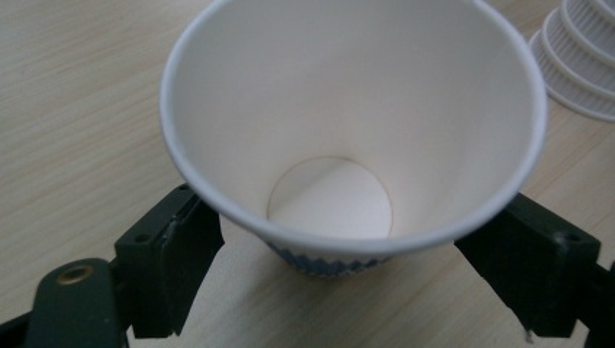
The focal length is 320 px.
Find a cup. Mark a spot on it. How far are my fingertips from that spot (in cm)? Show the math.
Where the fingertips would meet: pixel (334, 195), depth ≈ 11.4 cm
Cup: pixel (353, 109), depth ≈ 13.8 cm
Ahead = object depth - fingertip depth = 13.8 - 11.4 = 2.4 cm
Right of the fingertips ≈ 1.0 cm
Down from the fingertips ≈ -3.6 cm
Straight-line distance = √(ahead² + right² + down²) = √(2.4² + 1.0² + (-3.6)²) = 4.4 cm
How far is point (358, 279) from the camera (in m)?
0.14
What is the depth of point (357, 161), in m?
0.16
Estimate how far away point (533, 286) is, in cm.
6.8
